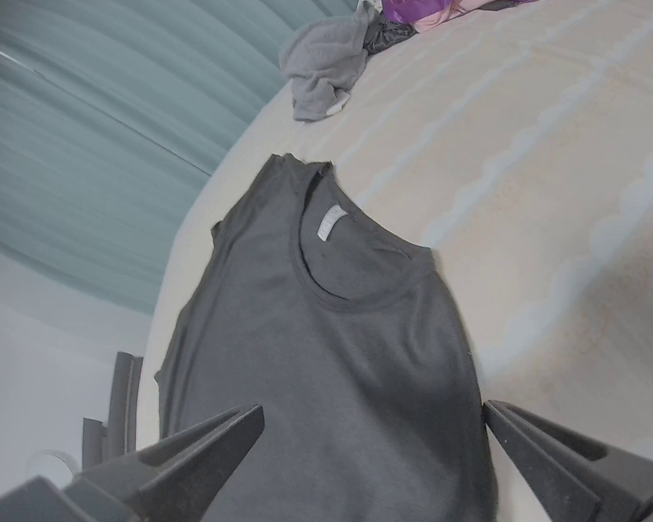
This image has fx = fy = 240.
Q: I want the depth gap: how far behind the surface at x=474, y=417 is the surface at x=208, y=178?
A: 145.3 centimetres
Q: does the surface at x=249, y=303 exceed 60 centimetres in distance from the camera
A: no
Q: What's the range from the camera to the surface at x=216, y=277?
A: 37.2 centimetres
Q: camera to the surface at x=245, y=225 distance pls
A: 35.8 centimetres
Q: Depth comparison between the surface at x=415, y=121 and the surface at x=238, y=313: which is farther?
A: the surface at x=238, y=313
